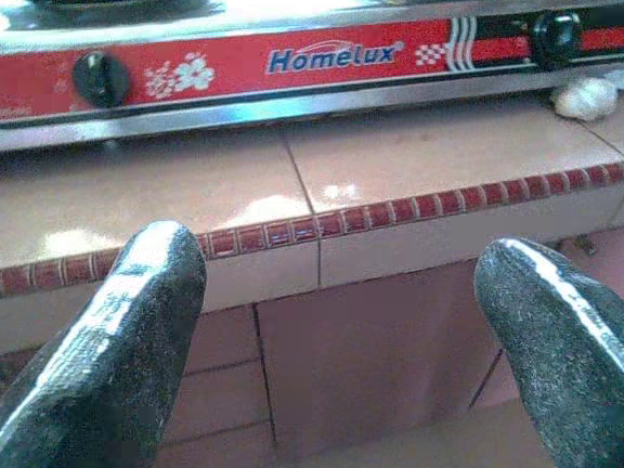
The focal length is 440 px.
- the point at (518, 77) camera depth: 39.0 centimeters
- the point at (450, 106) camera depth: 41.9 centimeters
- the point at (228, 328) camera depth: 45.2 centimeters
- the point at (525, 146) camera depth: 37.1 centimeters
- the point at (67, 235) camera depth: 30.0 centimeters
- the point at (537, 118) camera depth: 40.4 centimeters
